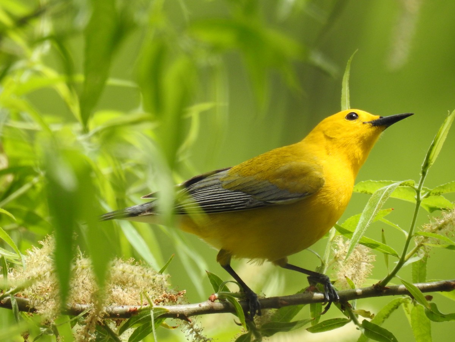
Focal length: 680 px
What's your best estimate of how long the prothonotary warbler is in centimetres? -> about 14.8 centimetres
distance camera the prothonotary warbler
I need it in centimetres. -> about 30.3 centimetres
